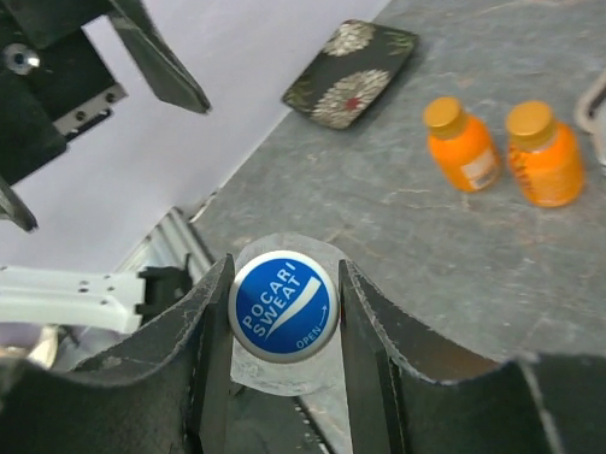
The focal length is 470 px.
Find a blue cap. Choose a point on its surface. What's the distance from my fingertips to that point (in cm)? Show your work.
Where the fingertips would meet: at (289, 270), depth ≈ 14.9 cm
Blue cap: at (282, 302), depth ≈ 12.3 cm
Forward = object depth - fingertip depth = 12.3 - 14.9 = -2.6 cm
Right of the fingertips ≈ -0.1 cm
Down from the fingertips ≈ 0.5 cm
Straight-line distance = sqrt(forward^2 + right^2 + down^2) = sqrt((-2.6)^2 + (-0.1)^2 + 0.5^2) = 2.6 cm
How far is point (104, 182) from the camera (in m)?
0.804
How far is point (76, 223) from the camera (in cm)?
81.4
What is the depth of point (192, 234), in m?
0.820
